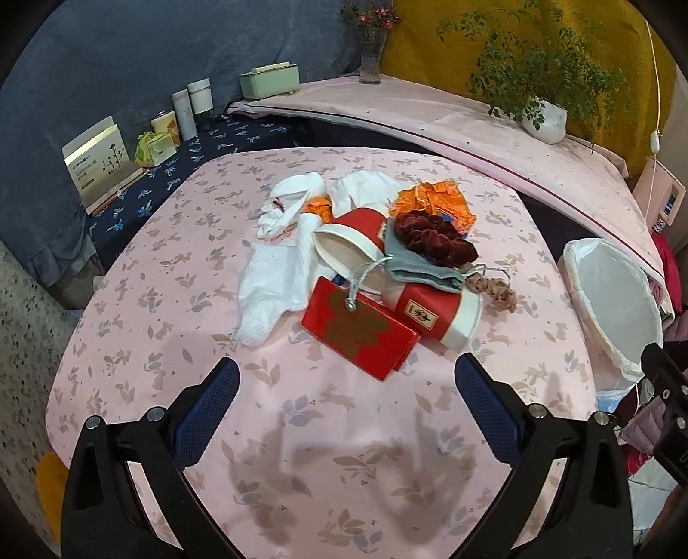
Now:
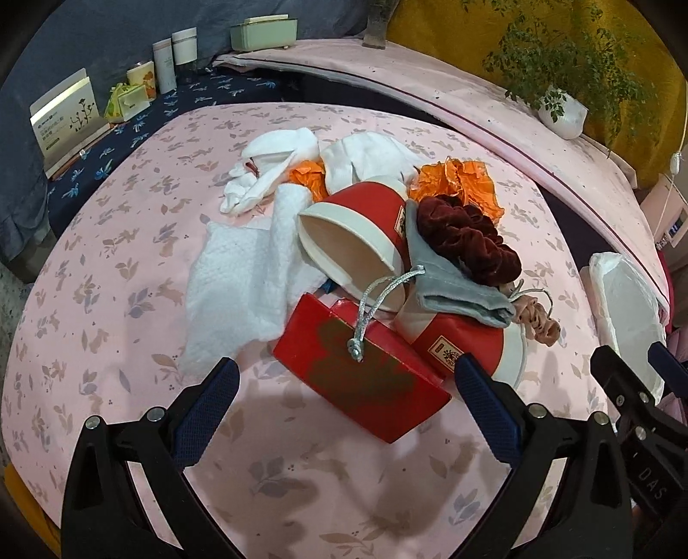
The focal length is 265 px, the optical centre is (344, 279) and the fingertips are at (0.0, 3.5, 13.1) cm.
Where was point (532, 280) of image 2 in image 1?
[501, 267]
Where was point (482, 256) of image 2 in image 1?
[435, 246]
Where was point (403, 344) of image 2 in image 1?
[387, 310]
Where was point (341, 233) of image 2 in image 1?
[342, 241]
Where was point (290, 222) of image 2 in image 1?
[308, 236]
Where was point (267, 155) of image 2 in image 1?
[288, 194]
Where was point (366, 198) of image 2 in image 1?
[358, 218]
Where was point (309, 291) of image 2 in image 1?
[322, 276]
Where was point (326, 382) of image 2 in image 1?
[336, 338]
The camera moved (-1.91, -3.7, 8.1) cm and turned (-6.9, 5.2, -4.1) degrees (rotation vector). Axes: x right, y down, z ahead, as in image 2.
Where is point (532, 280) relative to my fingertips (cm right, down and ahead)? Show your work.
In image 1: (501, 267)
Lens distortion: too large to triangulate
Depth by eye ~ 21.7 cm
Right of the camera ~ 18.8 cm
Down from the camera ~ 0.1 cm
Offset = (right, down, depth) - fingertips = (18.8, 0.1, 21.7) - (0.0, 3.5, 13.1) = (18.8, -3.4, 8.6) cm
Between the fingers? no
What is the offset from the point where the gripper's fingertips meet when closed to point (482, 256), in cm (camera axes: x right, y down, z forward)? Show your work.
In image 1: (435, 246)
Lens distortion: too large to triangulate
Depth by eye ~ 14.6 cm
Right of the camera ~ 8.4 cm
Down from the camera ~ -1.4 cm
Offset = (right, down, depth) - fingertips = (8.4, -1.4, 14.6) - (0.0, 3.5, 13.1) = (8.4, -4.9, 1.5) cm
Between the fingers? no
